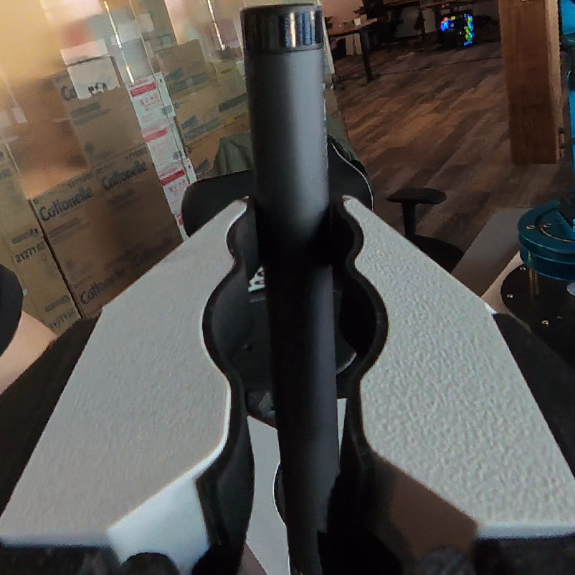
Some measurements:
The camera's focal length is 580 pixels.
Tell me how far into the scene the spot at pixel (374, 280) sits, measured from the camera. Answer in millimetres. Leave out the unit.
102
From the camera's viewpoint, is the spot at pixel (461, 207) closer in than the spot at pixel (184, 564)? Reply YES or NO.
NO
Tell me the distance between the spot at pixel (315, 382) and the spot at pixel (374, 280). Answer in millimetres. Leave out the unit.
49
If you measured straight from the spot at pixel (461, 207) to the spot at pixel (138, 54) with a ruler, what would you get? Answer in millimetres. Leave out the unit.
1986
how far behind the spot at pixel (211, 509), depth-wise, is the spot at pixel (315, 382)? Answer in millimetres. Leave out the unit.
70
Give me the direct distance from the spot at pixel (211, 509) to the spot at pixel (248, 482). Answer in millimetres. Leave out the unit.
12
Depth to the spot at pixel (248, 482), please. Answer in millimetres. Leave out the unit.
84
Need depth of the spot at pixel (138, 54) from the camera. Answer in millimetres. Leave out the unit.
2822
